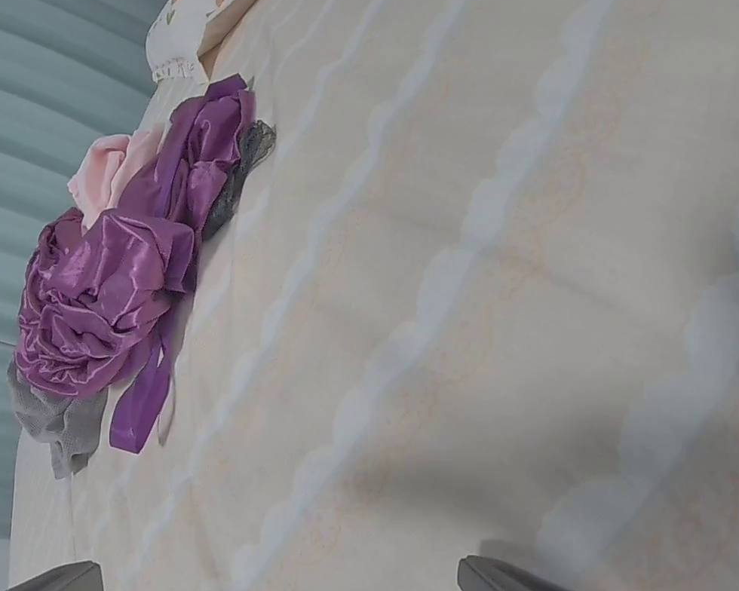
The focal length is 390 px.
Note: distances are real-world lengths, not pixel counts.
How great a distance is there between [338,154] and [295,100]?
0.090 meters

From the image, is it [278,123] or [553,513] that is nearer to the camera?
[553,513]

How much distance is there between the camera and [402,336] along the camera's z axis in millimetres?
134

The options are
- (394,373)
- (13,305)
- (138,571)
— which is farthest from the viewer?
(13,305)

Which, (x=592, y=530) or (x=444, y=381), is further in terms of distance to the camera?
(x=444, y=381)

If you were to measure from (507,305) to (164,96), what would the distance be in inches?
37.32

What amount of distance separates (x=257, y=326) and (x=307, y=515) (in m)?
0.098

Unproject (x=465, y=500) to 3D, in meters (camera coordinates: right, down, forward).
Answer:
(0.028, 0.054, 0.098)

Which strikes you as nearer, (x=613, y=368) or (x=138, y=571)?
(x=613, y=368)

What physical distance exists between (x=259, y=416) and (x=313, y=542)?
64mm

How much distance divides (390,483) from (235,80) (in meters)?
0.362

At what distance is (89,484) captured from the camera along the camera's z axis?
0.301m

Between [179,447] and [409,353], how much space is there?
0.160m

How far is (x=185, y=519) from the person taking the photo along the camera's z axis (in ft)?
0.565

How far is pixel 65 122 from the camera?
3.562 feet

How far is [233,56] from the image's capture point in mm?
432

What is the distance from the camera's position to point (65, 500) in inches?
13.84

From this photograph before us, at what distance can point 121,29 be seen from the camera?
3.521 feet

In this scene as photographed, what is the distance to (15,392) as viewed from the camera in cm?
30.6

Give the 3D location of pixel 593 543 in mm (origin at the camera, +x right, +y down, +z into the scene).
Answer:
(55, 52, 75)

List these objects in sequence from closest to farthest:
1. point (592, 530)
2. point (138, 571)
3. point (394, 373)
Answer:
point (592, 530)
point (394, 373)
point (138, 571)

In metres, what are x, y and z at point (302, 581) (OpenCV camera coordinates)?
(-0.020, 0.102, 0.115)

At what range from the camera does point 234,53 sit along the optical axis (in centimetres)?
43.8
